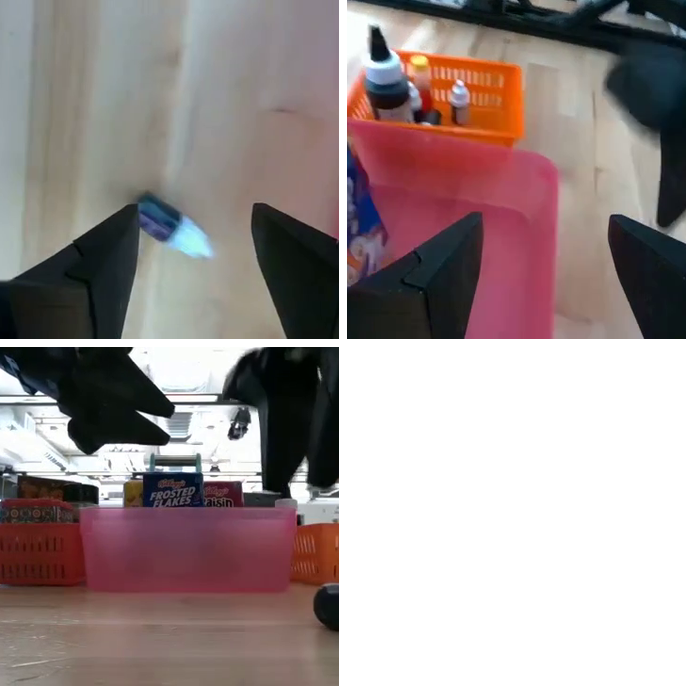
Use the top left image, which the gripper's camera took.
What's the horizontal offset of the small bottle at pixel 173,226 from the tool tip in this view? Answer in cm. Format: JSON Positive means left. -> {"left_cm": 1.1}
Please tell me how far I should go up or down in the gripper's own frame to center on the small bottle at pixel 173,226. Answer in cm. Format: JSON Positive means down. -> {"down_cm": 2.8}
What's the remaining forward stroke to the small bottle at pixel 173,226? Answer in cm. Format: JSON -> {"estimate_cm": 4.2}
